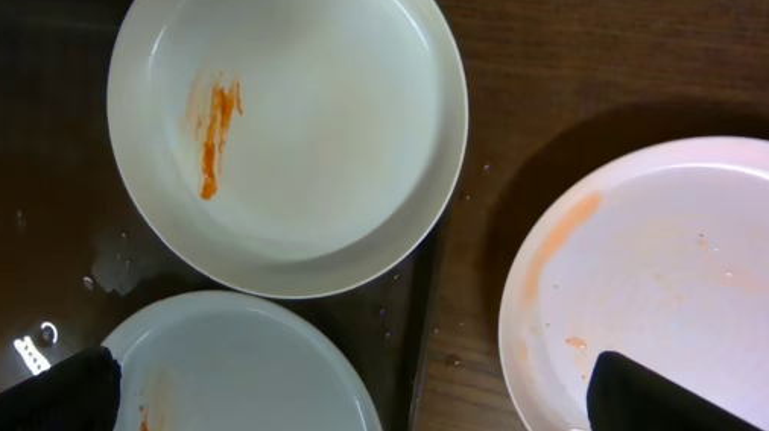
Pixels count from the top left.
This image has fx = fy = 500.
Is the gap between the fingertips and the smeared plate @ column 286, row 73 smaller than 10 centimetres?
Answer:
no
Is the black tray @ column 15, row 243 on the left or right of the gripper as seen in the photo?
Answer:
Left, I think.
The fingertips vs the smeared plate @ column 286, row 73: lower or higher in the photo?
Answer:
In the photo, the fingertips appear lower than the smeared plate @ column 286, row 73.
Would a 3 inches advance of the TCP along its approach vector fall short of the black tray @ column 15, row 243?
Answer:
yes
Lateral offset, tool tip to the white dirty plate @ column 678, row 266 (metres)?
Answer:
Probably 0.159 metres right.
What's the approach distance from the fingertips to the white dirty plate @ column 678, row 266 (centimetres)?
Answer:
13.2 centimetres in the pointing direction.
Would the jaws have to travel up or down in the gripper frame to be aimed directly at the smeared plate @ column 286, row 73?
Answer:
The gripper should go up.
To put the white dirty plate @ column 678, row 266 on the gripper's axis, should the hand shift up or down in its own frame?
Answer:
The gripper should go down.
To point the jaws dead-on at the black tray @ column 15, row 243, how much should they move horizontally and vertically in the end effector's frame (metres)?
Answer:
It's 0.216 metres left and 0.088 metres down.
